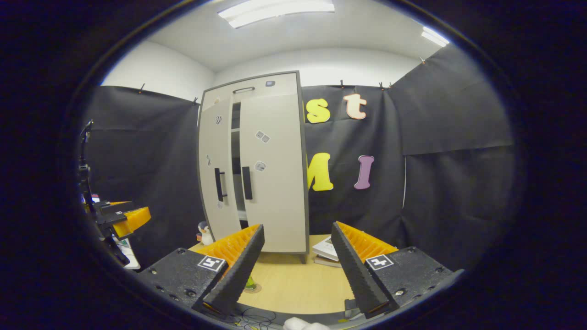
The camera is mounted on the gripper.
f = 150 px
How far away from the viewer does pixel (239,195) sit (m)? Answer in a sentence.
The distance from the camera to pixel (239,195) is 0.631m.
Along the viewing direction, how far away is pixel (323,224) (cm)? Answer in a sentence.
Pixel (323,224) sits 111.7cm from the camera.
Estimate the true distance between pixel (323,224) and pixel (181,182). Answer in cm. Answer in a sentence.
A straight line from pixel (323,224) to pixel (181,182) would be 126.9cm long.
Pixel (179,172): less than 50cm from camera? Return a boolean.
false
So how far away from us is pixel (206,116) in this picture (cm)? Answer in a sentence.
The distance between the lens and pixel (206,116) is 59.1cm.
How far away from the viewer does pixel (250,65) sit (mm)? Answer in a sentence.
Along the camera's viewing axis, pixel (250,65) is 1634mm out.
